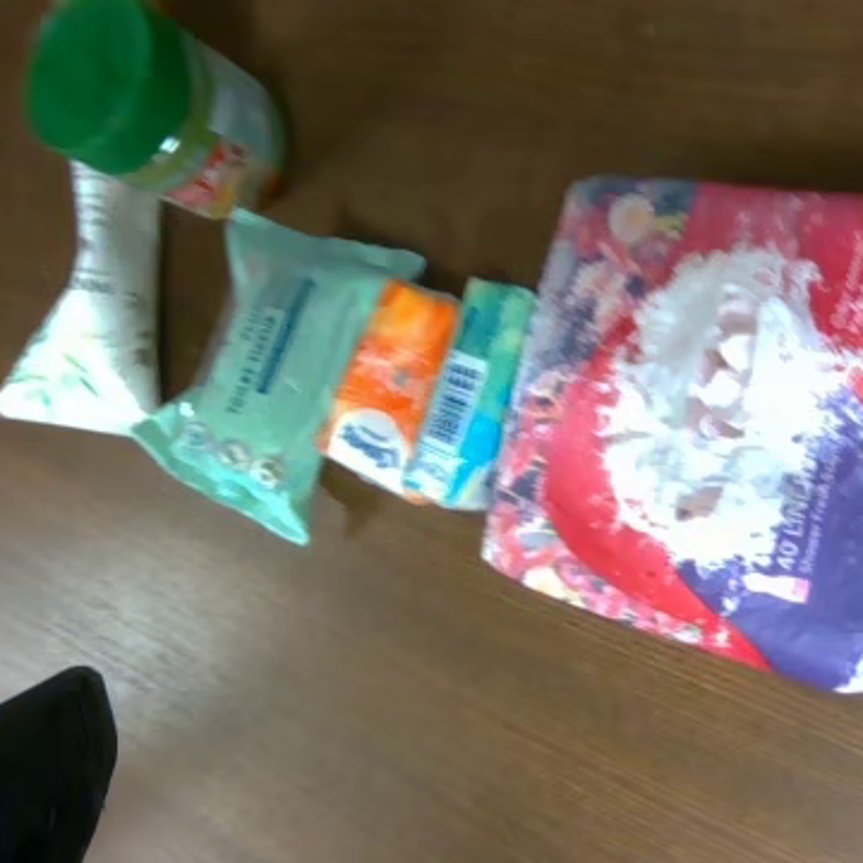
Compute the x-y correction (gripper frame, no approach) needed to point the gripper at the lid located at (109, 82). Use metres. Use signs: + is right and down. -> [-0.145, -0.069]
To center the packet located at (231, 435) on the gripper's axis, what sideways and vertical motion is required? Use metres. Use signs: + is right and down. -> [-0.102, 0.054]
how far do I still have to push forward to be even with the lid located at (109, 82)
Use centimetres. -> 24.2
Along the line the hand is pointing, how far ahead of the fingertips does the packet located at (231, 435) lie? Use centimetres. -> 19.7
